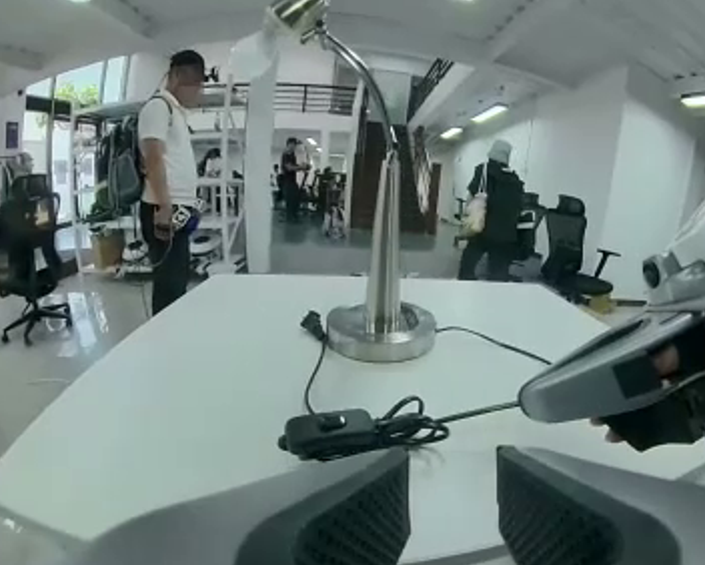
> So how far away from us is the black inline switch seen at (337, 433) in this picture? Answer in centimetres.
~19.9cm
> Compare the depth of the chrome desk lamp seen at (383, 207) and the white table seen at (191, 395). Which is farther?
The chrome desk lamp
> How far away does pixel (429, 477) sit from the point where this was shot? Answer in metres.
~0.192m
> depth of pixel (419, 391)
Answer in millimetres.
~295mm
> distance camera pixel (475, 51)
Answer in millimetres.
~2757mm
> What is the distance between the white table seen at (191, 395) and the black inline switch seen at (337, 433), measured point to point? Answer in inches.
~7.1in
